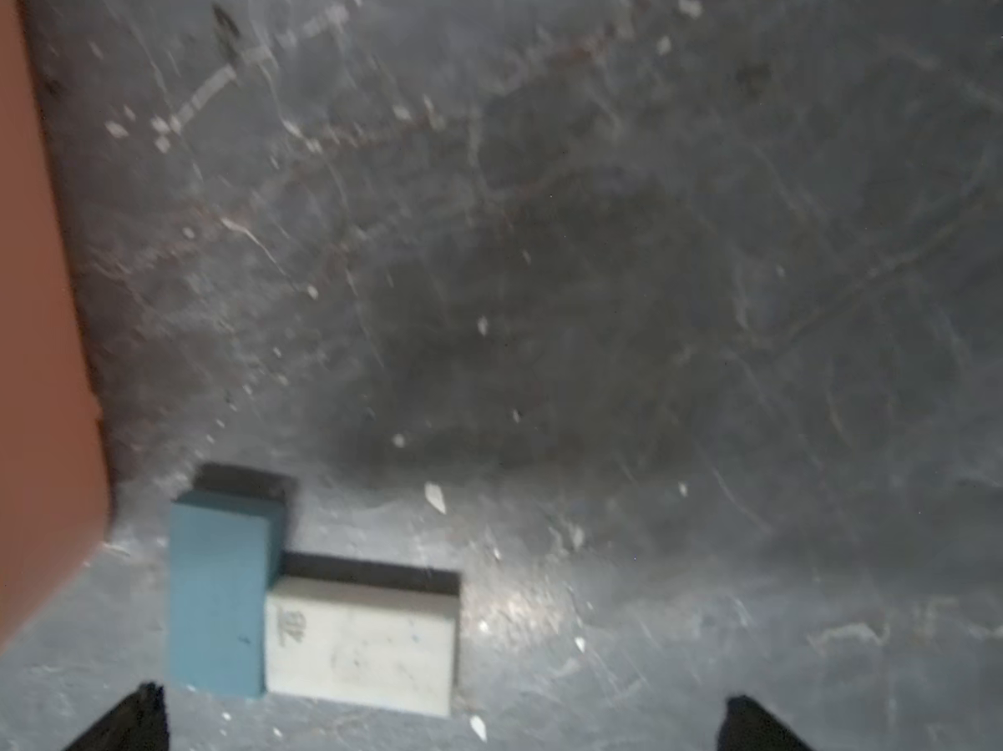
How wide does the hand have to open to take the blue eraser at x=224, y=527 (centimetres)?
2.3 cm

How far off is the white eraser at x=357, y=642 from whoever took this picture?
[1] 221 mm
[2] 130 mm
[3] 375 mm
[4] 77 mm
2

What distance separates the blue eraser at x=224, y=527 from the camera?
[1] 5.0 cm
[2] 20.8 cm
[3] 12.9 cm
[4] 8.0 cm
3

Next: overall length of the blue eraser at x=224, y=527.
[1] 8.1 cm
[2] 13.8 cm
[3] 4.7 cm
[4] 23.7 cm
3

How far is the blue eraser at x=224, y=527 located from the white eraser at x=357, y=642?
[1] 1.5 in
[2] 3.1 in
1

